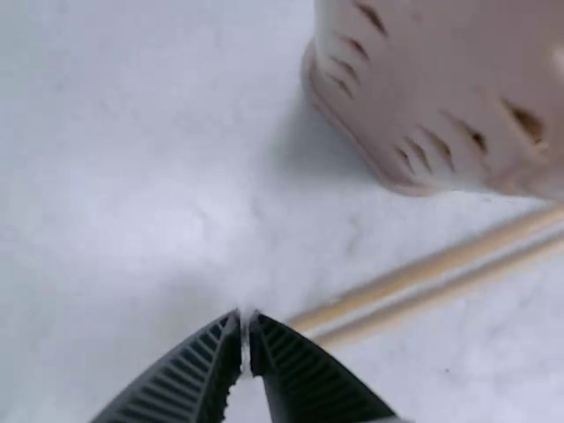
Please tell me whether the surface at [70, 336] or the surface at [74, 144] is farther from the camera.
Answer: surface at [70, 336]
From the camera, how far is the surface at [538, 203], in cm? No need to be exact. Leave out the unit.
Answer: 12
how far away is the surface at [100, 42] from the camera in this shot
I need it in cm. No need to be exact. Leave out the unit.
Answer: 12
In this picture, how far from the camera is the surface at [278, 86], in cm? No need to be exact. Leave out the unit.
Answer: 12
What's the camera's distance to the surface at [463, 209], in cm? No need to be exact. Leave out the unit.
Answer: 12
